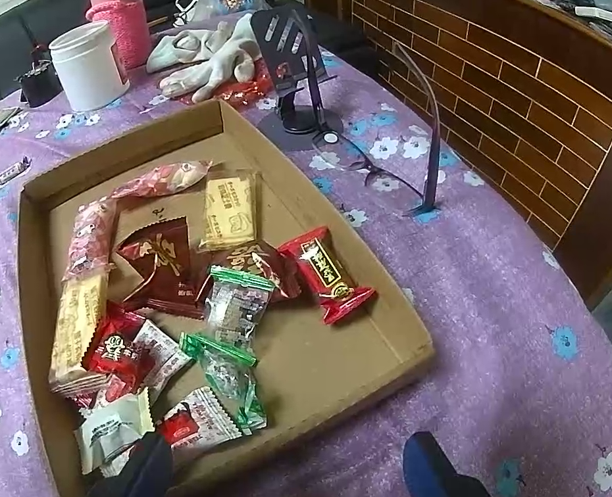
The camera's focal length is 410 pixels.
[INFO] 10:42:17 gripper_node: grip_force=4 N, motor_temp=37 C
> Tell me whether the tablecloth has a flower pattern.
Yes, it does.
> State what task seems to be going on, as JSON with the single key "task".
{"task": "picking up or sorting wrapped snacks in a cardboard tray"}
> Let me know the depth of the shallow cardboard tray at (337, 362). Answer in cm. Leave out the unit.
22.6
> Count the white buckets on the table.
There is one white bucket on the table.
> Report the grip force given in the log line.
4 N
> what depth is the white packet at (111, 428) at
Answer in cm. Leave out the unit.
17.8
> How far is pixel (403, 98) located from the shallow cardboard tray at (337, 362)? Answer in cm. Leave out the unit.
109.8
